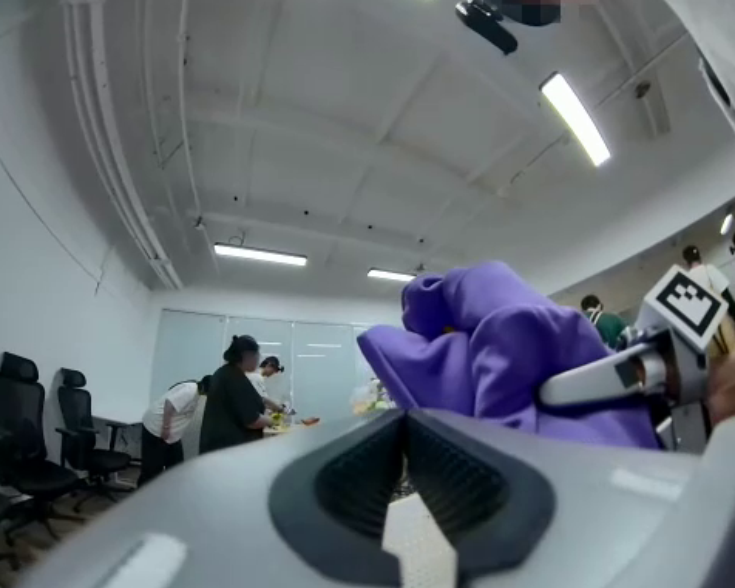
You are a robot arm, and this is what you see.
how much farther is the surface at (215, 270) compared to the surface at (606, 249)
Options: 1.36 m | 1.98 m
1.36 m
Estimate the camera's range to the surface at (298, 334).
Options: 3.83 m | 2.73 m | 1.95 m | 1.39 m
3.83 m
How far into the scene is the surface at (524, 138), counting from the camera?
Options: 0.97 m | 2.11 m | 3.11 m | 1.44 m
2.11 m
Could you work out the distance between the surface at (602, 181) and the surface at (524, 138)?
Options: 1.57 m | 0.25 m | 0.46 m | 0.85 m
1.57 m
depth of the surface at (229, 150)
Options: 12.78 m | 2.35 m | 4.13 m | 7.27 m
2.35 m
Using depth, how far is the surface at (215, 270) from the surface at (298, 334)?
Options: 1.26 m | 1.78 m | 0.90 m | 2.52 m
1.78 m
